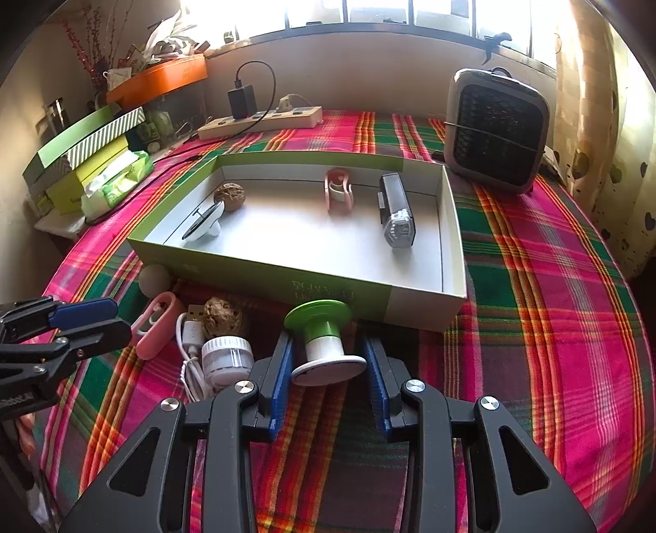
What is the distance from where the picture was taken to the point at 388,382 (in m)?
0.080

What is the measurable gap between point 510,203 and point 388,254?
176 millimetres

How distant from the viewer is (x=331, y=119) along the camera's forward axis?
0.420 m

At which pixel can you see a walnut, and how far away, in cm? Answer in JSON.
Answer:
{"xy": [221, 317], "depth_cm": 11.9}

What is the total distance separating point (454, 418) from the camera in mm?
64

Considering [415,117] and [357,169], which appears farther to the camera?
[415,117]

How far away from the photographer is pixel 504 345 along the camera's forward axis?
4.77 inches

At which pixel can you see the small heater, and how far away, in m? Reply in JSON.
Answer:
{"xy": [497, 127], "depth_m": 0.178}

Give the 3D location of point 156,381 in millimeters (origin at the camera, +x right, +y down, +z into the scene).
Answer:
(-106, 66, 121)

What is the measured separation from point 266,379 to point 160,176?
39.5 centimetres

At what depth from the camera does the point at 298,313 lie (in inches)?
4.24

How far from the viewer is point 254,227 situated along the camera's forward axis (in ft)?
0.666

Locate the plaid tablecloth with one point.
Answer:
[553,328]

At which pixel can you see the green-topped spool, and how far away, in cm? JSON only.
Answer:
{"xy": [323, 340], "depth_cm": 10.0}

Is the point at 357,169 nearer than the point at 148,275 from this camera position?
No

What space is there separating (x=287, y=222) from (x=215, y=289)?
8.0cm

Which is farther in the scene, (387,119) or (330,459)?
(387,119)

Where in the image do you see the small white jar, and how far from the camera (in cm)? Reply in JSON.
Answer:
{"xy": [225, 361], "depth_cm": 10.5}

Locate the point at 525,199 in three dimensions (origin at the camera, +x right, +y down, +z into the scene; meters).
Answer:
(0.239, -0.090, 0.222)

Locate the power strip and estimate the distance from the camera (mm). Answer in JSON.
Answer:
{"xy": [260, 117], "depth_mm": 392}

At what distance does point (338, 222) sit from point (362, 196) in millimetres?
42

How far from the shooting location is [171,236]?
20.7cm

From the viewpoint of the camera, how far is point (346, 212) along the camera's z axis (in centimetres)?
20.5
